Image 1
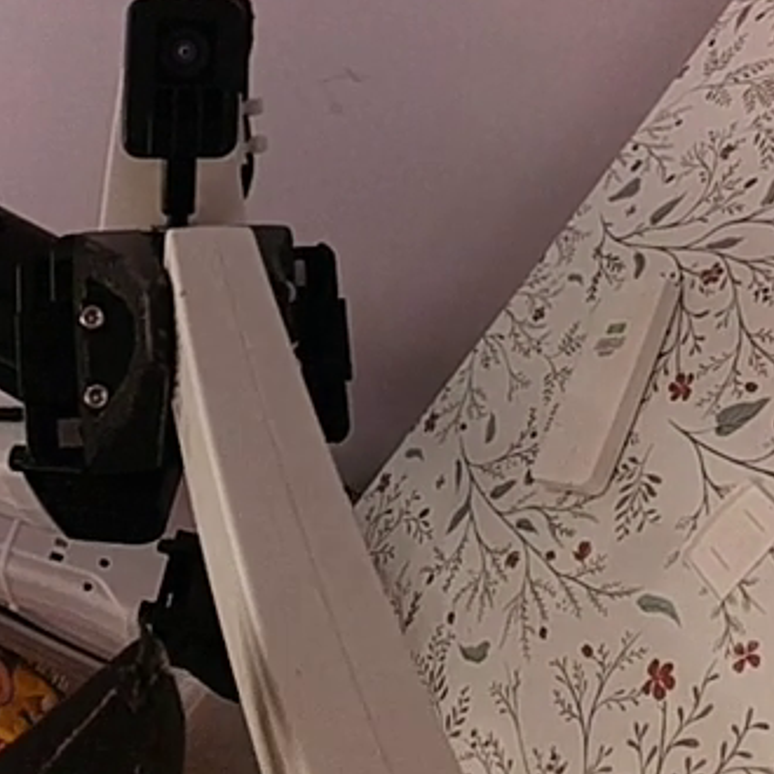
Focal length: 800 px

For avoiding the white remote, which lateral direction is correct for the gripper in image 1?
Left.
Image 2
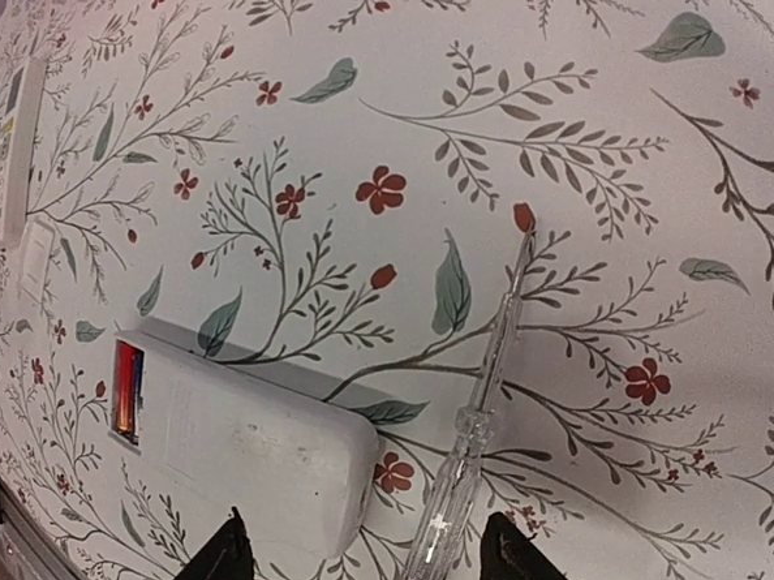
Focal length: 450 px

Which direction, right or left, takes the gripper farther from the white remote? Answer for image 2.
Right.
